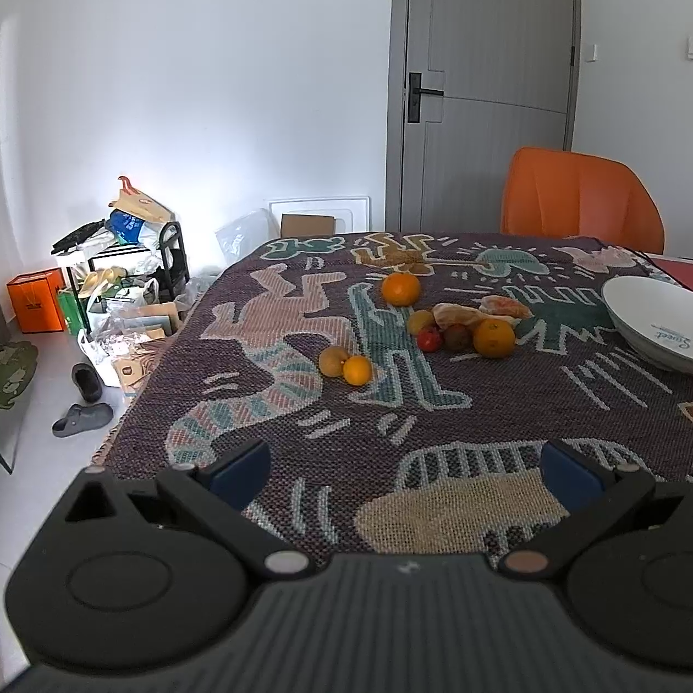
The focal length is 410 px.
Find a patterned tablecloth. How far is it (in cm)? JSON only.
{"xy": [467, 418], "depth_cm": 30.8}
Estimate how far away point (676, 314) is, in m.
0.45
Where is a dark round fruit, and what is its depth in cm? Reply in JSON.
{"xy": [457, 336], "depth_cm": 37.7}
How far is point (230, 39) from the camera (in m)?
1.28
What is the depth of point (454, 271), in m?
0.55
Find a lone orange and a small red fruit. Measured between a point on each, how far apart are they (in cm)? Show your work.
Lone orange: at (400, 288), depth ~ 44.5 cm
Small red fruit: at (428, 339), depth ~ 37.8 cm
Difference across the image ~ 6.3 cm
Depth difference = 44.5 - 37.8 = 6.7 cm
Distance = sqrt(difference across the image**2 + depth difference**2) = sqrt(6.3**2 + 6.7**2) = 9.2 cm
